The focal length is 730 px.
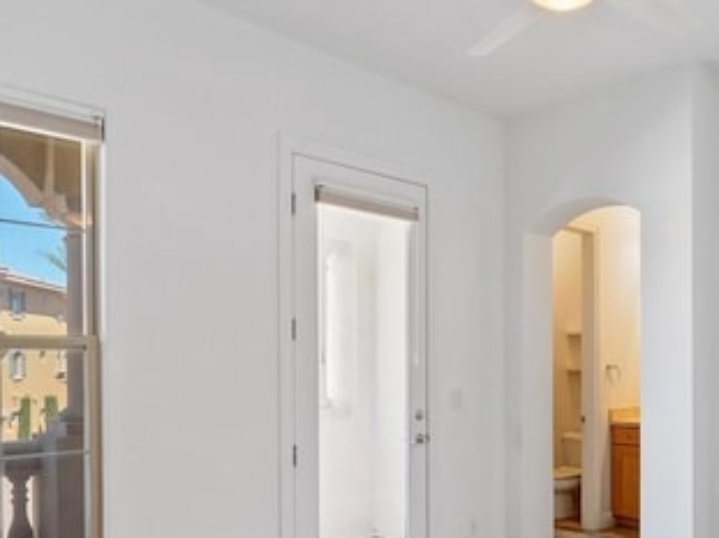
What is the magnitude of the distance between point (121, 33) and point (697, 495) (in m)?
3.63

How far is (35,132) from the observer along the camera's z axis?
130 inches

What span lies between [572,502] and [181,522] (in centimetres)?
385

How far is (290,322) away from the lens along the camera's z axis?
12.6 feet

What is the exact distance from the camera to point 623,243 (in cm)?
610

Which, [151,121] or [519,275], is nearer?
[151,121]

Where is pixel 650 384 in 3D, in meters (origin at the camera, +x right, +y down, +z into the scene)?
(1.69, 0.67, 4.02)

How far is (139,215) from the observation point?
344 cm

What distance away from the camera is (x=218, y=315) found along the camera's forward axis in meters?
3.60

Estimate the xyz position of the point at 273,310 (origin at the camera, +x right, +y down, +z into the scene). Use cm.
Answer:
(-41, 22, 379)

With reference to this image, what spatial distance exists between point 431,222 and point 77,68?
2.08 metres

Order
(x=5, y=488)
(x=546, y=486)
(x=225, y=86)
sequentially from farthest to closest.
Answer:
1. (x=546, y=486)
2. (x=225, y=86)
3. (x=5, y=488)

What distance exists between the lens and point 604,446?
5.76 metres

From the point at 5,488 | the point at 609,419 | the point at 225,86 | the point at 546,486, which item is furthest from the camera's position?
the point at 609,419

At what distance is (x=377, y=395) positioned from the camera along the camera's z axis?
439cm

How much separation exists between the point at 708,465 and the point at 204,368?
2747 mm

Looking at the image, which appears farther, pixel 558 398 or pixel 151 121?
pixel 558 398

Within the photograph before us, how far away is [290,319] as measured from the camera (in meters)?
3.85

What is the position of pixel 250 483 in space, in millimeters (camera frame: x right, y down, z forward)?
(-518, 1060, 3627)

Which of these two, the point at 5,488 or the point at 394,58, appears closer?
the point at 5,488

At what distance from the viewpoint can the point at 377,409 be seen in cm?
438

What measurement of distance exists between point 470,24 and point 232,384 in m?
2.10

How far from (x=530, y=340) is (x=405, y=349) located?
3.22 feet
